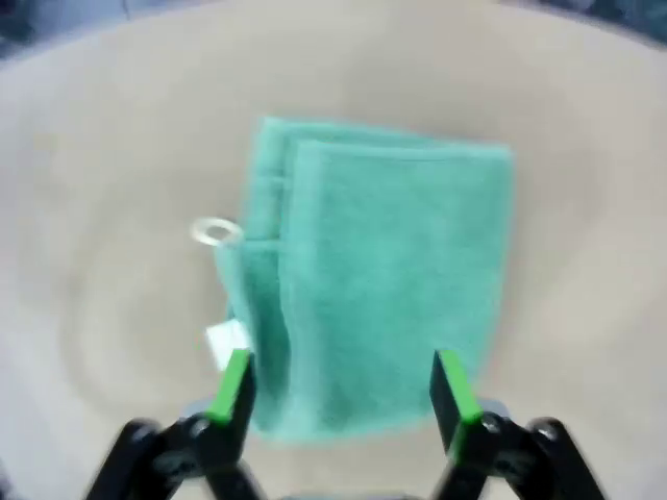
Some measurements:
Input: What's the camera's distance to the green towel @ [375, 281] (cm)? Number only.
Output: 25.1
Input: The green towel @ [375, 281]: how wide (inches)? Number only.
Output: 7.9
